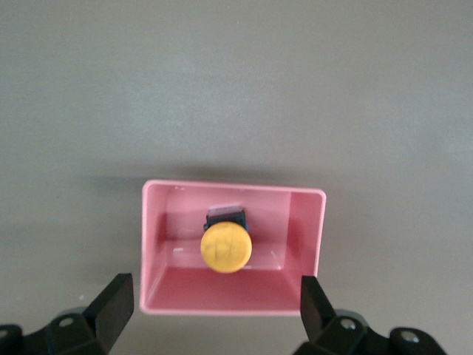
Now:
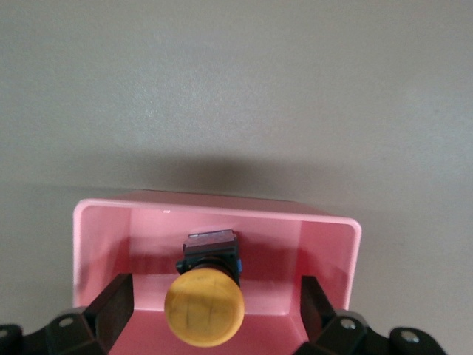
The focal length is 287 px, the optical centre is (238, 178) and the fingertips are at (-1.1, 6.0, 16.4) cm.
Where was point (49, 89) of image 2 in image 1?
[109, 108]
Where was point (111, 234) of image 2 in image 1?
[158, 210]
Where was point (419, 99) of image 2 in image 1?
[374, 107]
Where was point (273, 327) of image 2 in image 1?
[273, 277]
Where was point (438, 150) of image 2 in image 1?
[390, 144]
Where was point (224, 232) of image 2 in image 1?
[234, 207]
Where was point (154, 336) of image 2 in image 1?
[188, 282]
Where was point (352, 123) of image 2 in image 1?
[326, 126]
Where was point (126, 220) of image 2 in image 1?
[165, 201]
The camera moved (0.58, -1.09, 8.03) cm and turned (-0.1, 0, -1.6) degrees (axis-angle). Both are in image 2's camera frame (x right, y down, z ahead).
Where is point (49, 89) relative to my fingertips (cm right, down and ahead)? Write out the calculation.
Match in image 1: (109, 108)
Lens distortion: small
Corrected for the turn = (109, 108) rotated by (0.1, 0, 1.6) degrees = (111, 104)
Disparity in x = 111 − 49 = 62 px
Pixels from centre = 111 − 238 = -127 px
Depth = (focal length × move right − pixels from centre × move ahead) / disparity = (287 × 0.58 − (-127) × 8.03) / 62 = (166.46 − (-1019.81)) / 62 = 1186.27 / 62 = 19.1 cm
Right of the camera ≈ -12.7 cm
Down from the camera ≈ -6.0 cm
Offset = (right, down, depth) − fingertips = (-12.7, -6.0, 19.1) − (-1.1, 6.0, 16.4) = (-11.6, -12.0, 2.7) cm
Is that point where the fingertips would close? no
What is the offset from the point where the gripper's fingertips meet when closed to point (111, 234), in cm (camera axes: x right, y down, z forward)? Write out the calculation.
Match in image 1: (158, 210)
Lens distortion: small
Corrected for the turn = (158, 210) rotated by (0.1, 0, 1.6) degrees = (157, 207)
Disparity in x = 157 − 111 = 46 px
Pixels from centre = 157 − 238 = -81 px
Depth = (focal length × move right − pixels from centre × move ahead) / disparity = (287 × 0.58 − (-81) × 8.03) / 46 = (166.46 − (-650.43)) / 46 = 816.89 / 46 = 17.8 cm
Right of the camera = (x − centre x) × depth / focal length = (111 − 238) × 17.8 / 287 = -7.9 cm
Down from the camera = (y − centre y) × depth / focal length = (234 − 178) × 17.8 / 287 = 3.5 cm
Offset = (right, down, depth) − fingertips = (-7.9, 3.5, 17.8) − (-1.1, 6.0, 16.4) = (-6.8, -2.5, 1.4) cm
Is that point where the fingertips would close? no
